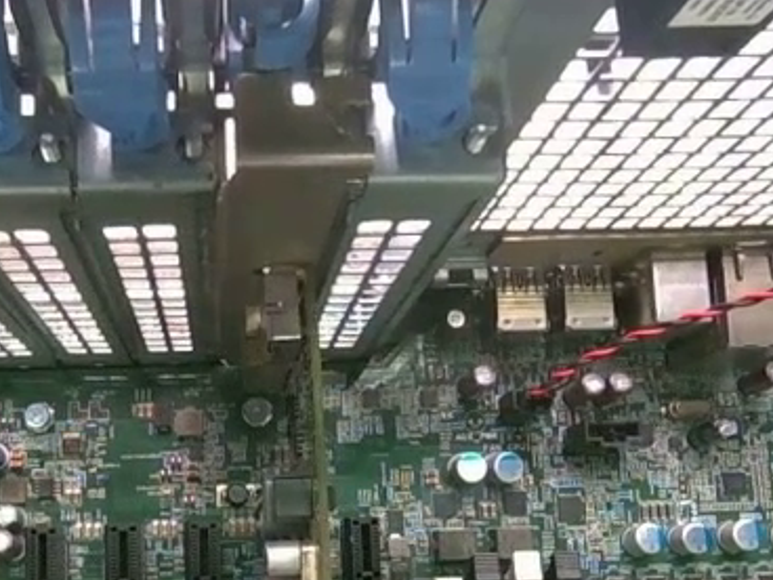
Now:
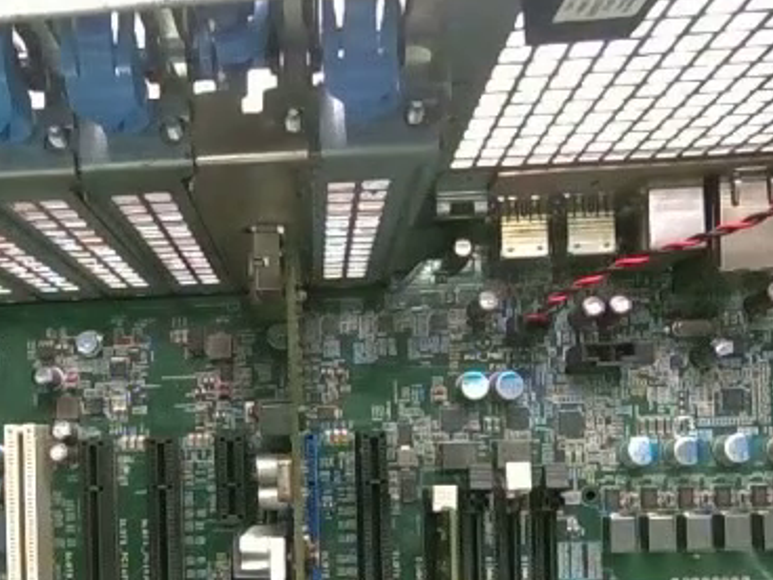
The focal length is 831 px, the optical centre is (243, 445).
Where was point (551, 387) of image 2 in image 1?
[548, 470]
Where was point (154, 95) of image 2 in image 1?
[170, 106]
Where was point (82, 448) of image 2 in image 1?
[30, 537]
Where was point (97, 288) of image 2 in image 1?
[53, 354]
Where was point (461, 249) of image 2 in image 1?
[454, 320]
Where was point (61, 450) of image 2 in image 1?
[5, 539]
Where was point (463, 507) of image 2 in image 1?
out of view
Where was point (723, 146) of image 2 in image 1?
[733, 216]
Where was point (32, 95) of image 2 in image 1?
[22, 98]
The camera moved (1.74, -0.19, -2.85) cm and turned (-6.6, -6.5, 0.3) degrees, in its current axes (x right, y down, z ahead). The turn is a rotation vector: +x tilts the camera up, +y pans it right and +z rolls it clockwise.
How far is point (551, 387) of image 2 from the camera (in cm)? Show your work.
In image 1: (548, 470)
Lens distortion: small
With the camera's turn undone = (548, 470) rotated by (6.6, 6.5, -0.3) degrees = (661, 371)
Disparity in x = 661 - 551 = 110 px
Pixels from centre = 661 - 243 = 418 px
Depth = (focal length * move right - pixels from centre * move ahead) / disparity = (831 * 1.74 - 418 * (-2.85)) / 110 = (1445.94 - (-1191.3)) / 110 = 2637.24 / 110 = 24.0 cm
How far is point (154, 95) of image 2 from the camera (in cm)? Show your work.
In image 1: (170, 106)
Lens distortion: small
With the camera's turn undone = (170, 106) rotated by (6.6, 6.5, -0.3) degrees = (261, -10)
Disparity in x = 261 - 154 = 107 px
Pixels from centre = 261 - 243 = 18 px
Depth = (focal length * move right - pixels from centre * move ahead) / disparity = (831 * 1.74 - 18 * (-2.85)) / 107 = (1445.94 - (-51.3)) / 107 = 1497.24 / 107 = 14.0 cm
